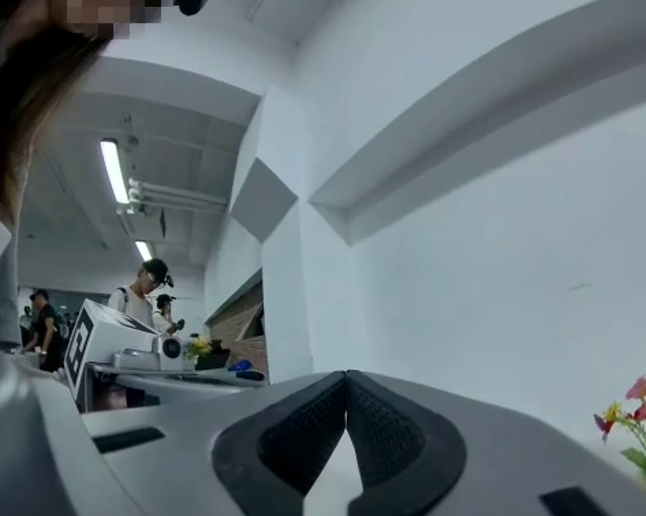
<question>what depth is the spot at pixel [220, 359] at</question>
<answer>I'd say 2.203 m.</answer>
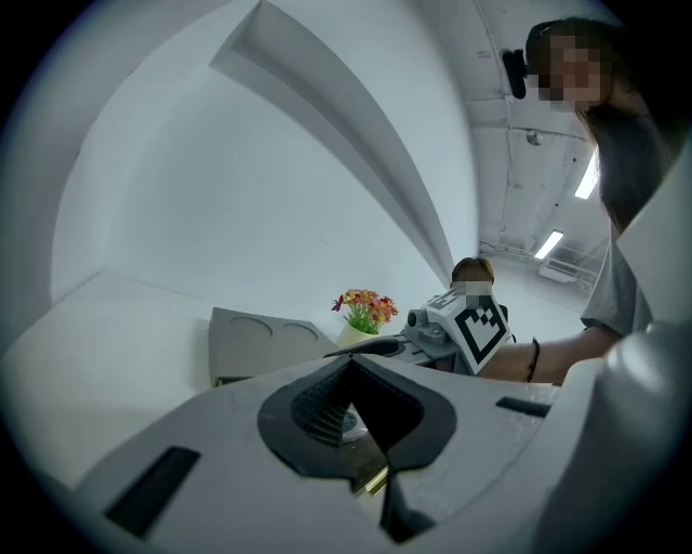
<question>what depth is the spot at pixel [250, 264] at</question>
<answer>I'd say 0.428 m.</answer>
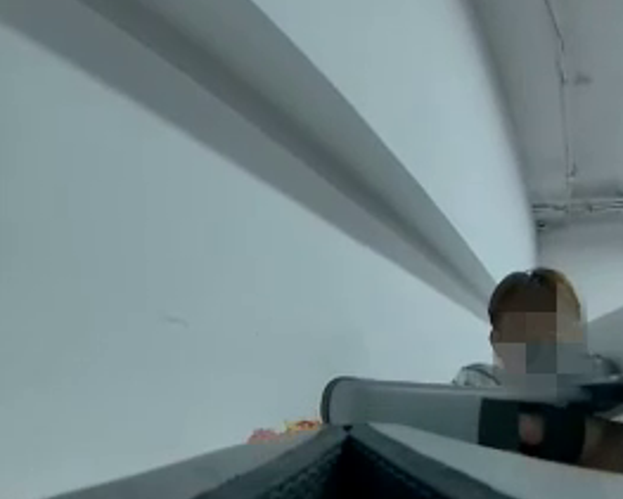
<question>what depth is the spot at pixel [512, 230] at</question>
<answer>I'd say 2.347 m.</answer>
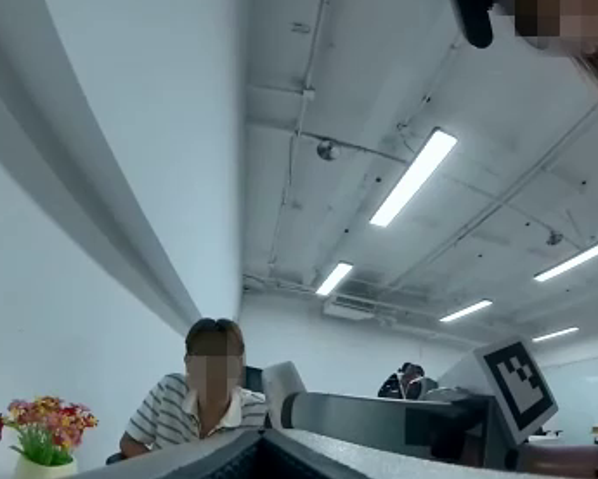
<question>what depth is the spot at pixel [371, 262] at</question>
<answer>I'd say 4.148 m.</answer>
